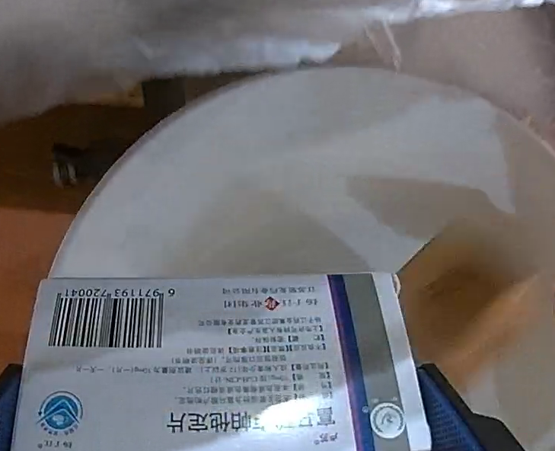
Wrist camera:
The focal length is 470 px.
(1) How far does the camera sit from the white printed cardboard medicine box seen at <218, 374> in cm? A rough figure will do. (Use "NOT_FOUND" if it's out of view.)
Solution: 10
